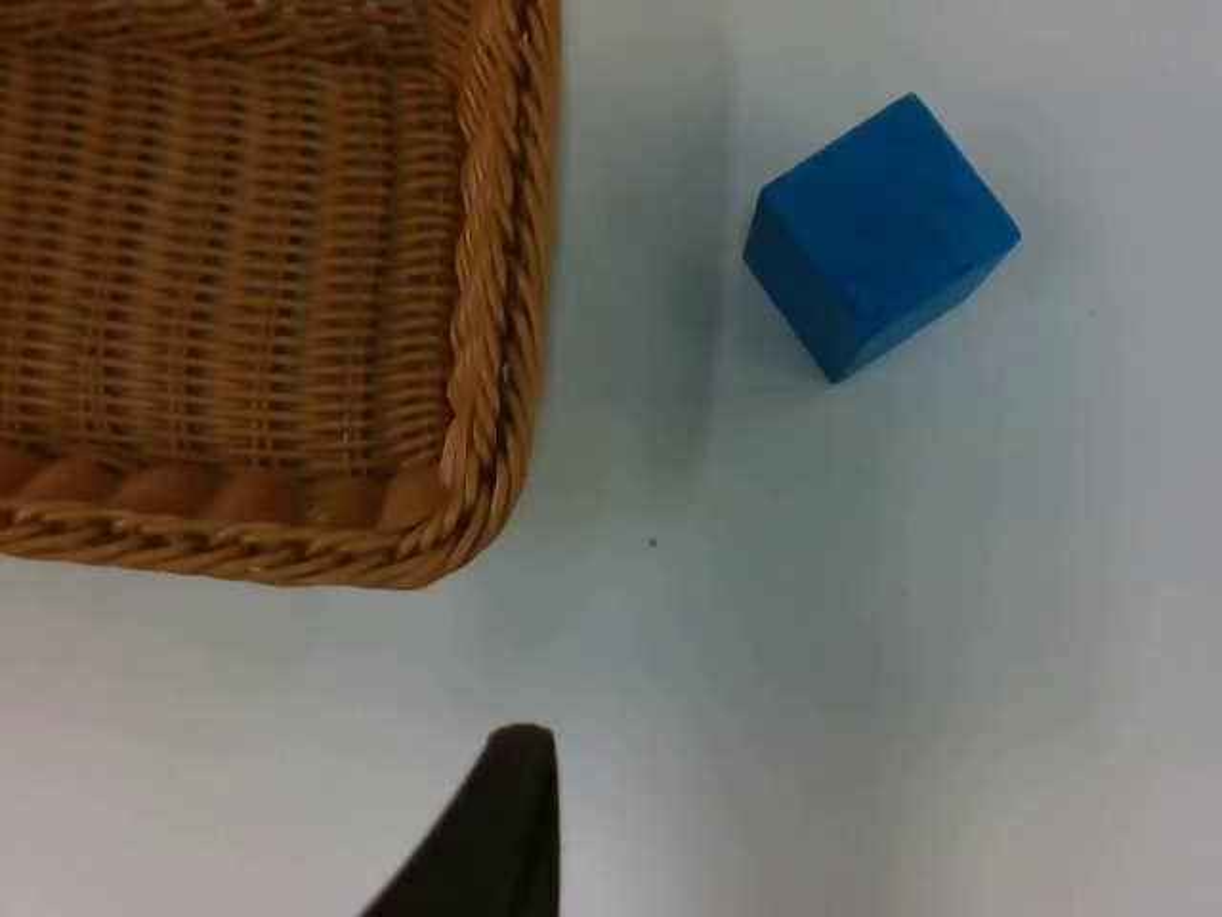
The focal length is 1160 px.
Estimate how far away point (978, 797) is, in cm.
33.2
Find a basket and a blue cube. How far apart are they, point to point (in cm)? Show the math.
Basket: pixel (487, 287), depth ≈ 29.3 cm
Blue cube: pixel (879, 234), depth ≈ 30.8 cm
Offset across the image ≈ 10.3 cm
Depth offset = 30.8 - 29.3 = 1.5 cm
Straight-line distance = √(offset across the image² + depth offset²) = √(10.3² + 1.5²) = 10.4 cm
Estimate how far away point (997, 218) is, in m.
0.31
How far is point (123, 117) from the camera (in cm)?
36.0
